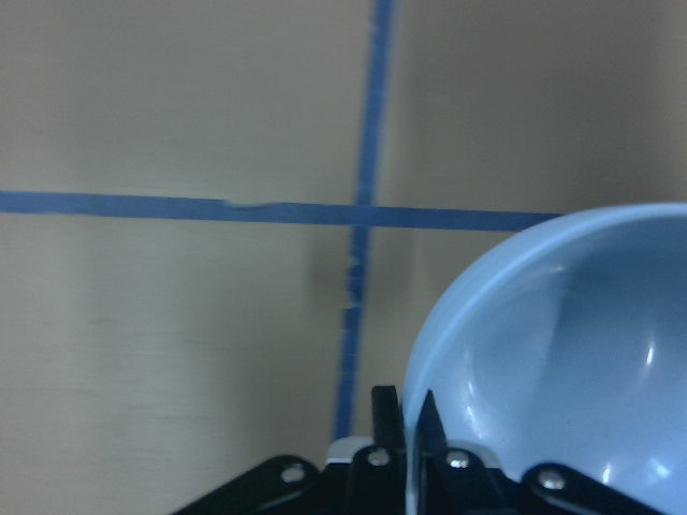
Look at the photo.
If you measured straight from the point at [105, 327] to the point at [120, 64] with a ruler, what would you get, in centimetres? Digits only.
=> 10.8
How far off is the point at [423, 23] from whoever took this picture, in centimetres? Digits only.
=> 21.1
Is it more than 10 centimeters from the camera to the point at [105, 327]? (yes/no)
=> yes
40 centimeters: is the point at [645, 303] farther than that from the camera? (yes/no)
=> no
